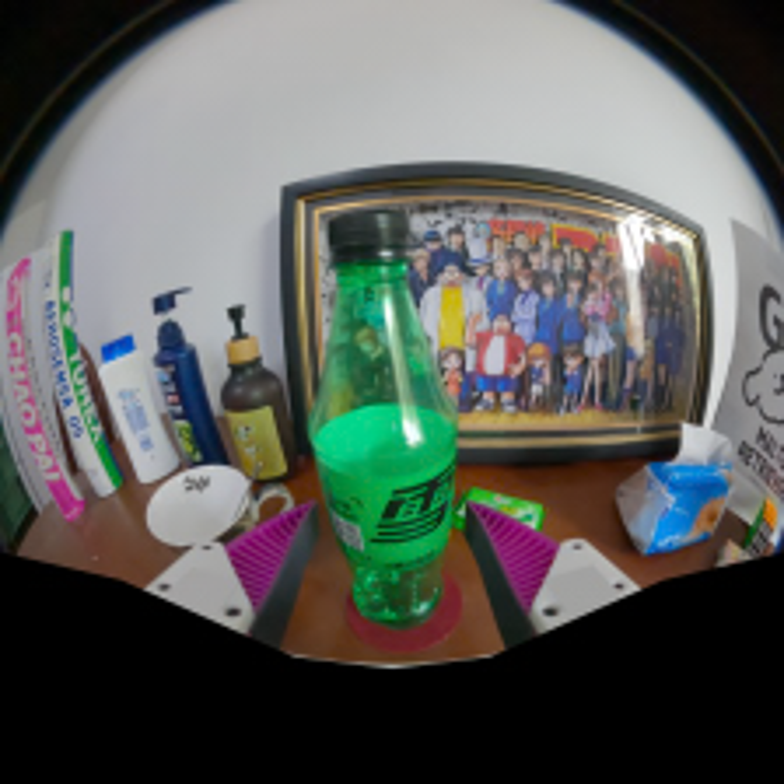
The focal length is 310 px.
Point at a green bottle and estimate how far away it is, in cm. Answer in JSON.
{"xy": [383, 425], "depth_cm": 10.8}
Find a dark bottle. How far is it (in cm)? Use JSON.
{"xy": [250, 397], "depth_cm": 29.5}
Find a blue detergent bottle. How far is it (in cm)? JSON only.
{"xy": [176, 369], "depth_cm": 28.4}
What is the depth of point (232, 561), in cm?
8.7
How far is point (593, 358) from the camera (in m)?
0.303
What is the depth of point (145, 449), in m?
0.311
